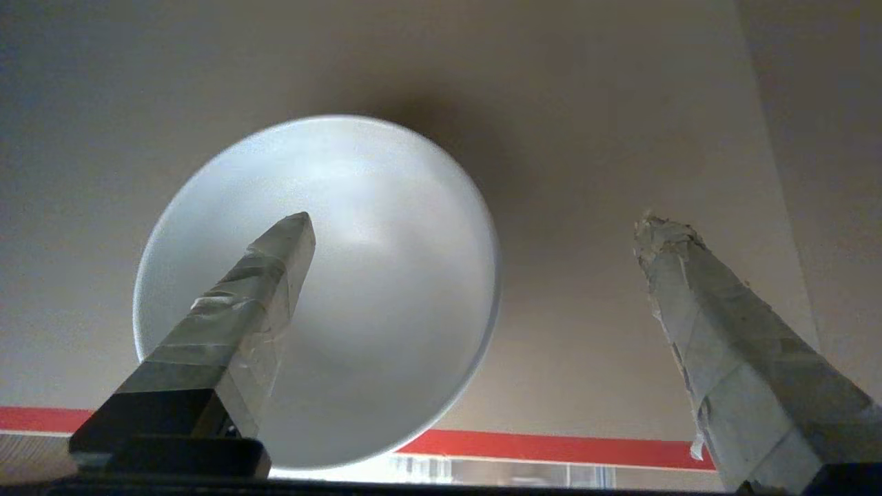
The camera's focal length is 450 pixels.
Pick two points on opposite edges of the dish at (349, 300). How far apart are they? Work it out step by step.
Actual size ≈ 11.6 cm
Endpoints: (191, 177), (464, 390)
Size in the image = √((464 - 191)² + (390 - 177)²) = 346 px
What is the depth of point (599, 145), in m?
0.22
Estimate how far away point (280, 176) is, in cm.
17.6
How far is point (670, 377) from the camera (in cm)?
18.3
